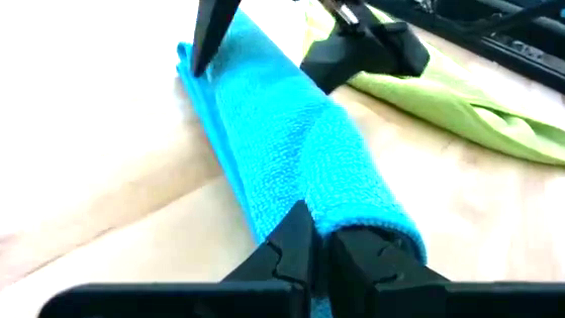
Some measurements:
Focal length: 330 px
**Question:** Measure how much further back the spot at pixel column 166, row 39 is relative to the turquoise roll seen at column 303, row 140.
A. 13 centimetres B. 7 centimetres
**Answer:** A.

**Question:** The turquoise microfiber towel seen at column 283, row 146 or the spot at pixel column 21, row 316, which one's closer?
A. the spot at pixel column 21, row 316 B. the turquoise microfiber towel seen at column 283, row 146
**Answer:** A.

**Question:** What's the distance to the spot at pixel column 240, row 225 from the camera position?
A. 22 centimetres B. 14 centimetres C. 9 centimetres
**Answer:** B.

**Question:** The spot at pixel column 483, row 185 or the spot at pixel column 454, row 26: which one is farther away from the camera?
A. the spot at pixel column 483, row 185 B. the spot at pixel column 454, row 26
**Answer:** B.

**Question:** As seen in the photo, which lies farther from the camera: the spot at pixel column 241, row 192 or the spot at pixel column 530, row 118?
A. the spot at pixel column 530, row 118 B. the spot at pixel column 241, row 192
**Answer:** A.

